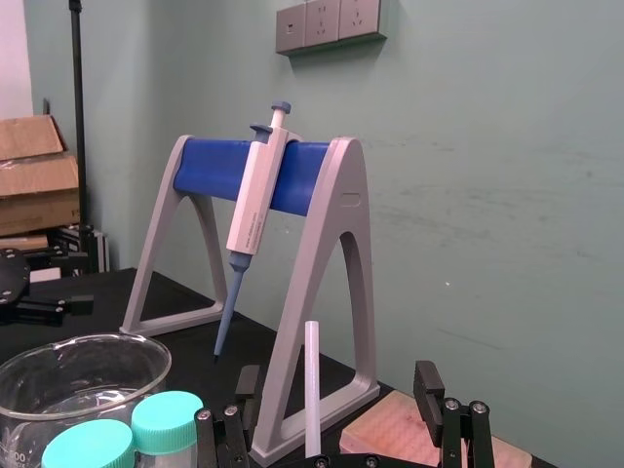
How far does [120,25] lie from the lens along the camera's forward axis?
1388mm

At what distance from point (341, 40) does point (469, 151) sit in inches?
13.10

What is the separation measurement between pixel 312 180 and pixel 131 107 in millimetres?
1322

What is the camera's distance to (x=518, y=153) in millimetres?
586

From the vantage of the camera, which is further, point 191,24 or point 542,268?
point 191,24

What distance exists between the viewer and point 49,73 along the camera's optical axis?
197.1cm

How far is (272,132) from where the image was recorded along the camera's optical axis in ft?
1.15

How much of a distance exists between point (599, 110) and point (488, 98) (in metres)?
0.15

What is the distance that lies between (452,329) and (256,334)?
1.155 ft

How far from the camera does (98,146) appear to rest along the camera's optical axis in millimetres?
1623

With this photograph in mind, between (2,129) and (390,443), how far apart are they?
6.082 ft

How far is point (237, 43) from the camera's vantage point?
3.213 ft

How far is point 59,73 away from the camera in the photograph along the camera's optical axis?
187.7 cm

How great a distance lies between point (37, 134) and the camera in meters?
1.55

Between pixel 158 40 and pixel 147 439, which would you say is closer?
pixel 147 439

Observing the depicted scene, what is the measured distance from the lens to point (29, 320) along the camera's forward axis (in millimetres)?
342

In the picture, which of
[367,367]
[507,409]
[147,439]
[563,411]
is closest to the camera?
[147,439]

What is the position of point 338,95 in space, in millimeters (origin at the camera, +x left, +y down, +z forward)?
(-47, -300, 791)

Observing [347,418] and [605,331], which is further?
[605,331]

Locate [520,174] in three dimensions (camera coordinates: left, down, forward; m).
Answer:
(-0.315, -0.102, 0.588)

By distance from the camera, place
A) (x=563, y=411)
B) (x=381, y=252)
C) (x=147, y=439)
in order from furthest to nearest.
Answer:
(x=381, y=252) → (x=563, y=411) → (x=147, y=439)

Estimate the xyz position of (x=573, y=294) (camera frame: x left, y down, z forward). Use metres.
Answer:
(-0.376, 0.080, 0.555)

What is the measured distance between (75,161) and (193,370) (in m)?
1.55
